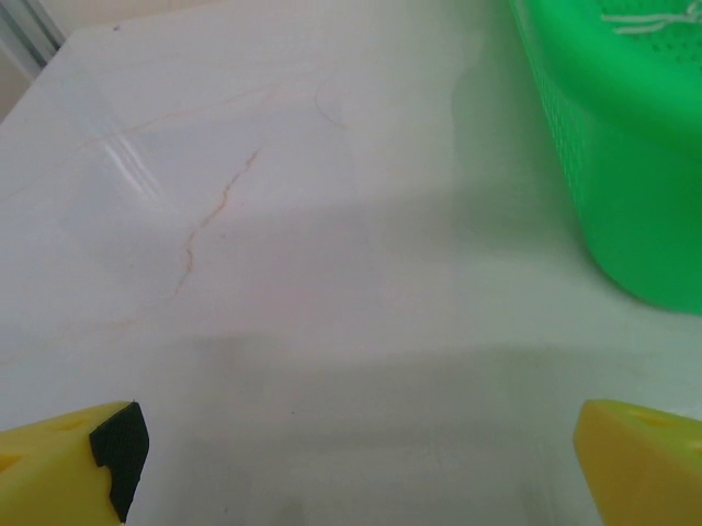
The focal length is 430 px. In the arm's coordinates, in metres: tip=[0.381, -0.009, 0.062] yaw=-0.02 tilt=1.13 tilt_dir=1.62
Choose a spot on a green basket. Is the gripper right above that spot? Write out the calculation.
Green basket: at (620, 93)
Where the gripper would land: (382, 474)
Gap right in the image ≈ 0.053 m
Gap up in the image ≈ 0.038 m
Image right, in the arm's axes = (cos(yaw), sin(yaw)) = (cos(-0.02), sin(-0.02)) = (1.000, -0.020)
Image up, in the arm's axes = (-sin(yaw), cos(yaw)) = (0.020, 1.000)
Move = gap right * image right + gap up * image up = 0.053 * (1.000, -0.020) + 0.038 * (0.020, 1.000) = (0.054, 0.037) m
New position = tip + move = (0.381, -0.009) + (0.054, 0.037) = (0.435, 0.028) m
Length of the move = sqrt(0.054^2 + 0.037^2) = 0.065 m
Lined up (within 0.02 m)? 0.065 >= 0.02, so no
